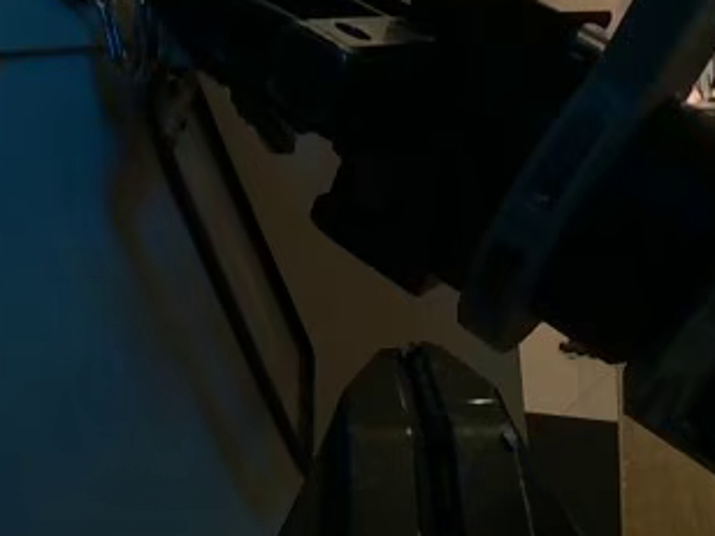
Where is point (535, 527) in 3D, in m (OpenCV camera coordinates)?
(0.015, 0.022, 0.078)

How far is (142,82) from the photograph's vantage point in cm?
24.0

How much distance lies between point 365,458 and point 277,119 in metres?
0.114

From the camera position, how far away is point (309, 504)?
86 millimetres

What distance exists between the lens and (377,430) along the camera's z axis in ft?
0.286

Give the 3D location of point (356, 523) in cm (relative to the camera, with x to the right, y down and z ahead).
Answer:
(0.0, 2.1, 7.7)

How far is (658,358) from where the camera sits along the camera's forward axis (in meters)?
0.152

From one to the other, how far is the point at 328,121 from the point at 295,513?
8.6 cm

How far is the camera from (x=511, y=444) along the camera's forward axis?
0.087 m

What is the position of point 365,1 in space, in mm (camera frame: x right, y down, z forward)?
(2, -54, 189)

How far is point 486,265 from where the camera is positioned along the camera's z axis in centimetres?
16.3

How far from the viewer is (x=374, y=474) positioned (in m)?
0.082

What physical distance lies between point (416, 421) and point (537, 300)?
0.080 m

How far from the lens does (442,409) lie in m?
0.091

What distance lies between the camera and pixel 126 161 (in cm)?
23.5
